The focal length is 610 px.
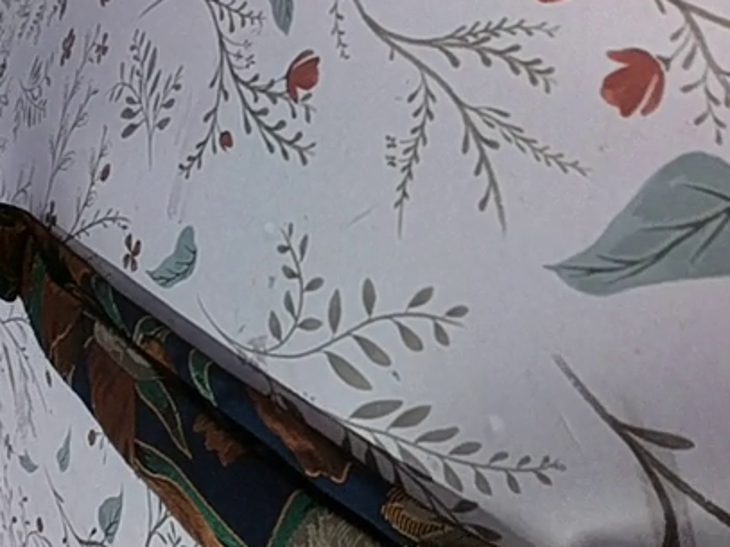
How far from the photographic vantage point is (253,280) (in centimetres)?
14.5

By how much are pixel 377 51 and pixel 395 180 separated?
2.9 centimetres

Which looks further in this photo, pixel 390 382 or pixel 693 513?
pixel 390 382

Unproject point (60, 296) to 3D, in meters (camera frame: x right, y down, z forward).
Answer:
(-0.111, 0.008, 0.205)

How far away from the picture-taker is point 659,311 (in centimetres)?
8.4

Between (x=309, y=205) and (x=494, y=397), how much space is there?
0.059 metres

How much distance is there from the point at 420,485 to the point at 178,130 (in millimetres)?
121

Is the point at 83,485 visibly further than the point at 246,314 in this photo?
Yes

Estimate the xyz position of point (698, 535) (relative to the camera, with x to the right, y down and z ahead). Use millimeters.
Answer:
(50, 40, 77)

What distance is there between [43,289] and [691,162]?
219 millimetres

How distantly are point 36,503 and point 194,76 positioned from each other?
224 mm

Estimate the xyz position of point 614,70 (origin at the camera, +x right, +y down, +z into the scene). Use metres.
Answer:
(0.040, -0.033, 0.089)

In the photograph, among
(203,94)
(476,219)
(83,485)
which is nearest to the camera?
(476,219)

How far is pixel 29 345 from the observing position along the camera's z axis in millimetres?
259

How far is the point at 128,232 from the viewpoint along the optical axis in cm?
19.1

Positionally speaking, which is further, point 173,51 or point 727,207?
point 173,51

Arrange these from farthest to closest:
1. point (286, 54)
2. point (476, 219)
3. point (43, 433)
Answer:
point (43, 433)
point (286, 54)
point (476, 219)

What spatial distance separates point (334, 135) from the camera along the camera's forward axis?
13.0 centimetres

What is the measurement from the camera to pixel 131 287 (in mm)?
187

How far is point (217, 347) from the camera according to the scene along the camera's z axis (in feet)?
0.506

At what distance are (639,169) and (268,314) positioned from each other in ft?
0.290

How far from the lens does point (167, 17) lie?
0.601 ft

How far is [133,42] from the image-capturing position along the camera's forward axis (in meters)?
0.199
